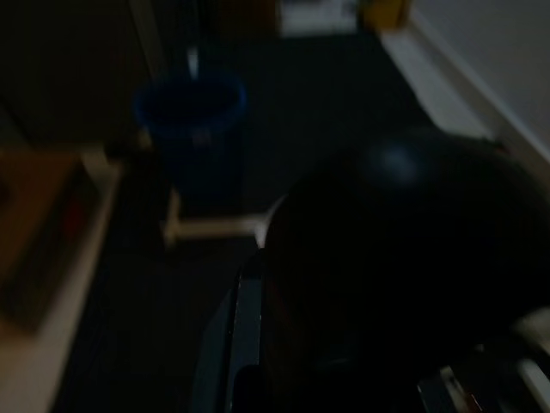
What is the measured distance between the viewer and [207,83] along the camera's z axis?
2.868 feet

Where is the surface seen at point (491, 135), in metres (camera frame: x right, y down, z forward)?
(0.643, -0.212, 1.057)

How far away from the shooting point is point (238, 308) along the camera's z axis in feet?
0.236

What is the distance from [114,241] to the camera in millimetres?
824

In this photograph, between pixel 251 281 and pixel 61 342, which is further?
pixel 61 342

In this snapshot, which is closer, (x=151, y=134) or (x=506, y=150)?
(x=151, y=134)

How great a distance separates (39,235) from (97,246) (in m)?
0.139

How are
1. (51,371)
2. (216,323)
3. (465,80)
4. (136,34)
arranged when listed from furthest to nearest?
(465,80) → (136,34) → (51,371) → (216,323)

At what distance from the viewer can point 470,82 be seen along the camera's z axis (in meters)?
1.142

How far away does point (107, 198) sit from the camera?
0.914 m

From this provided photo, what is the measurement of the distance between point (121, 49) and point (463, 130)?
3.274 ft

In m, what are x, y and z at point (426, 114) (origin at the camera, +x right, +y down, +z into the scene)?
(0.481, -0.299, 1.142)

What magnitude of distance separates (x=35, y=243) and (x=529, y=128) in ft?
3.933

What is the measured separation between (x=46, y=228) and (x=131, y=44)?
47.7cm

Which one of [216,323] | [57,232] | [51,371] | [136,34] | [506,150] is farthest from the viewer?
[506,150]

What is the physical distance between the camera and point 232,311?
73 mm

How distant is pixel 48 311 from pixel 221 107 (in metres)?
0.599

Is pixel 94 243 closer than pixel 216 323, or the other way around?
pixel 216 323

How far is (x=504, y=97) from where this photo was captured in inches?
39.73

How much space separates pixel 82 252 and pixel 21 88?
18.46 inches

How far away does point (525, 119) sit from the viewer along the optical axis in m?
0.938

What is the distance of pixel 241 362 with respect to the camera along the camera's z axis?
6.3 cm

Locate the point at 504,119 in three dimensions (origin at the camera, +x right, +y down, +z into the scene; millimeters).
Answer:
(646, -248, 1001)
